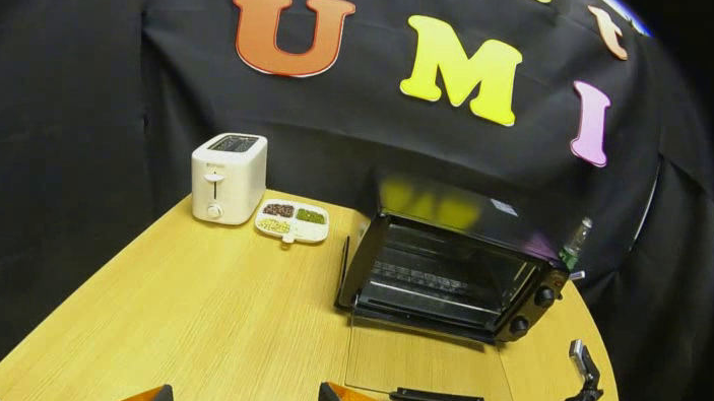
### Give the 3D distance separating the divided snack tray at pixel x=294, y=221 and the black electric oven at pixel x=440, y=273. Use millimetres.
301

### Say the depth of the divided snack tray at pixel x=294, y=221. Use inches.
24.8

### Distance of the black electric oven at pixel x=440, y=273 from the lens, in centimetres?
51.9

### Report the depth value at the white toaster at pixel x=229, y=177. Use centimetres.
52.8

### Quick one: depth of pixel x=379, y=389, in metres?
0.337

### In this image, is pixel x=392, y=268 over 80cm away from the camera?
no

